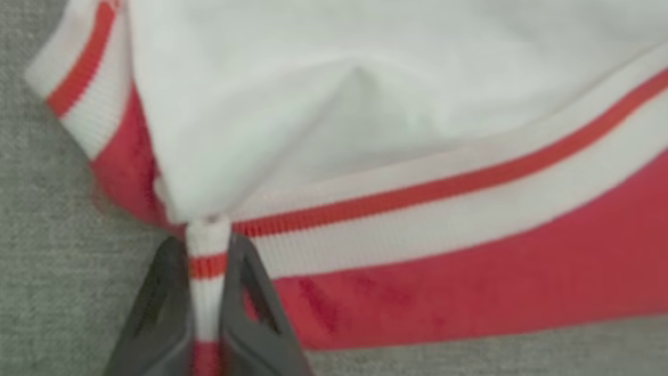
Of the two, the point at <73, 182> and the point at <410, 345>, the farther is the point at <410, 345>.
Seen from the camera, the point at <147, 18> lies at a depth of 9.2 centimeters.
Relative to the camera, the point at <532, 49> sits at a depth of 12.0 centimeters.
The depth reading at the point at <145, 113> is 9.1 centimeters.
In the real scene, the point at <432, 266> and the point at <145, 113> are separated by 6.1 centimeters, point to point.
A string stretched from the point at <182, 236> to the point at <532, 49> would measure 7.6 centimeters.
